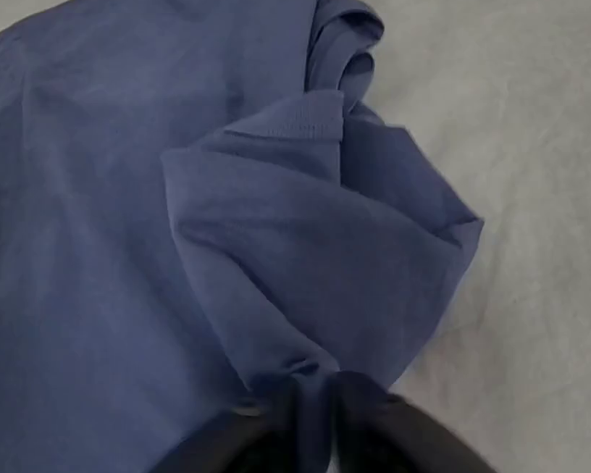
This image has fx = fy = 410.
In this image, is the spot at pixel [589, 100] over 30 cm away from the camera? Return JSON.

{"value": false}

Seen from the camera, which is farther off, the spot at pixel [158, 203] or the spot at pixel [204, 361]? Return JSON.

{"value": "spot at pixel [158, 203]"}

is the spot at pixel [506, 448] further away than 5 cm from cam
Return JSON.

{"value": true}

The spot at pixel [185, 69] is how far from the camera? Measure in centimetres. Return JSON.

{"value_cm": 24.0}

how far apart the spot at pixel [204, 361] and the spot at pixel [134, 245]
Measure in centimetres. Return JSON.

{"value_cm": 7.1}

